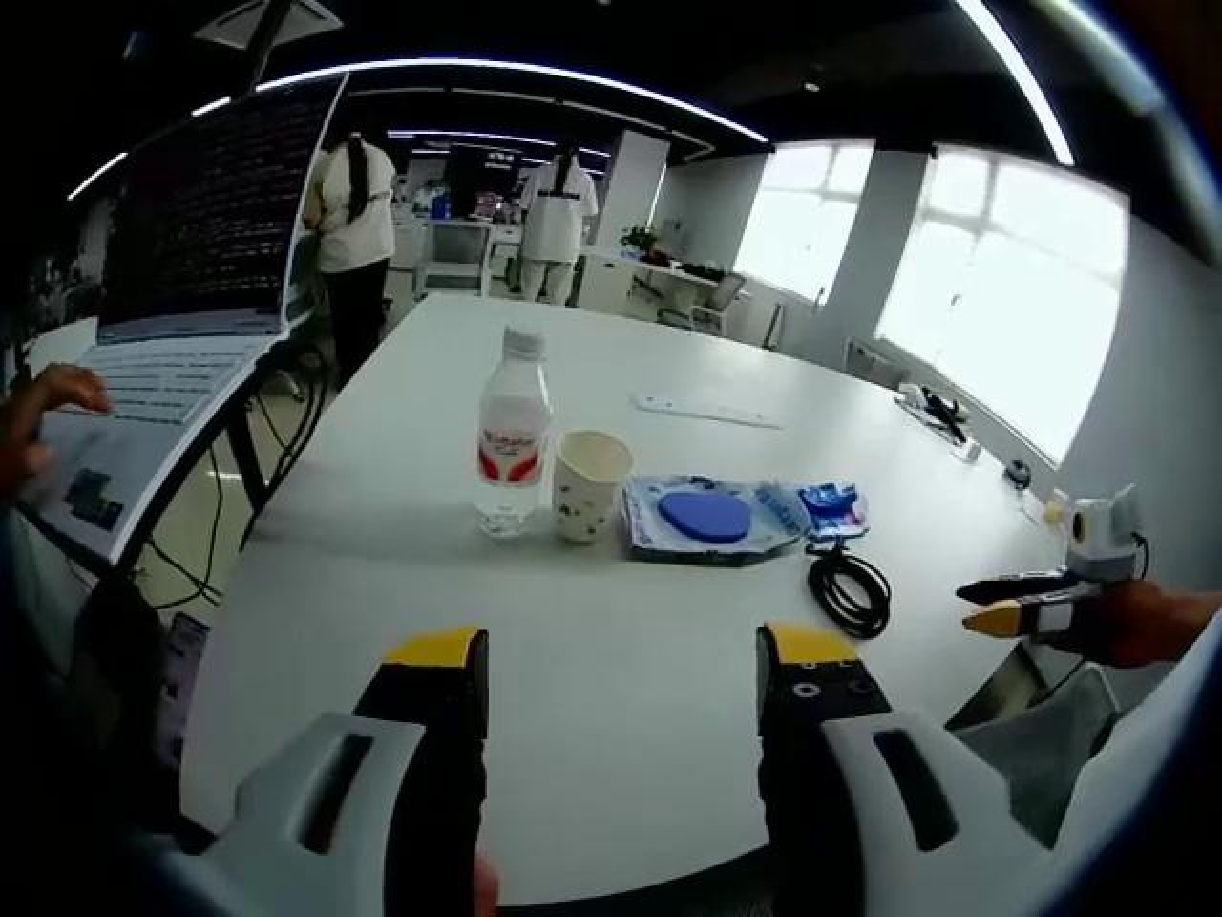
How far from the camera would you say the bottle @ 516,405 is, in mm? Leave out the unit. 268
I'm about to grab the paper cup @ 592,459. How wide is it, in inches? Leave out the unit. 1.9
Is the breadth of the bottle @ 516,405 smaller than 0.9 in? No.
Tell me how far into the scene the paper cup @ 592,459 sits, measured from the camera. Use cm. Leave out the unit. 35.4
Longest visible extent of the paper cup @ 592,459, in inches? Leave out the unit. 3.9
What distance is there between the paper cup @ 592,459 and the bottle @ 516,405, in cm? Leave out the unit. 10.4
